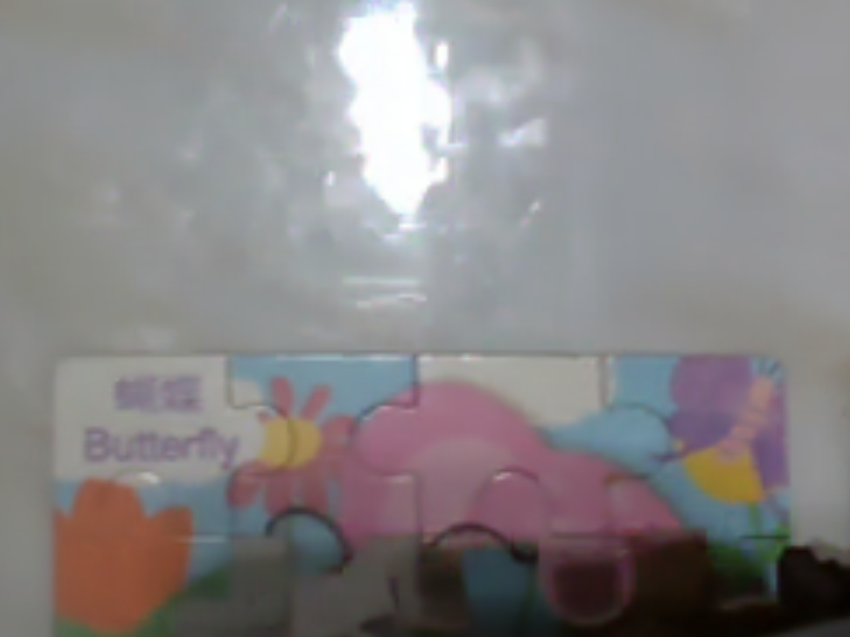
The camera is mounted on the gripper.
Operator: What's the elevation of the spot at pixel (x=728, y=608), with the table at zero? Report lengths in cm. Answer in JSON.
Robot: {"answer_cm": 0.0}
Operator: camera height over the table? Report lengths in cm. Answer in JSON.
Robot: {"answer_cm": 26.4}
